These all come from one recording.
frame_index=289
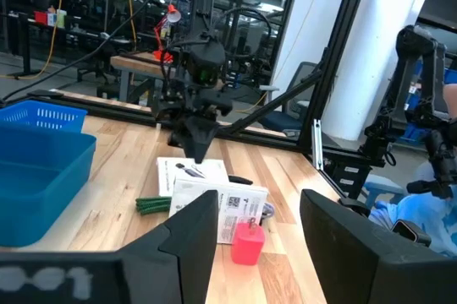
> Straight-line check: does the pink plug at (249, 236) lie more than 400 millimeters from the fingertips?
No
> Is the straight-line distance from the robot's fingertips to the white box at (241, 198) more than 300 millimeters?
No
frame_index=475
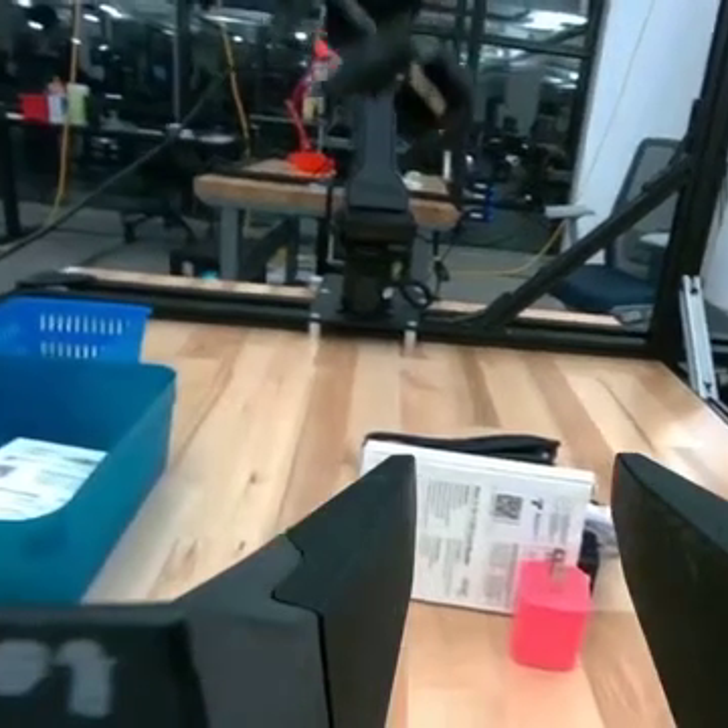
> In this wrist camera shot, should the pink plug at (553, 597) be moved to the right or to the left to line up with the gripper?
Left
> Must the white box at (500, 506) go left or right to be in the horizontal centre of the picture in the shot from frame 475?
Left
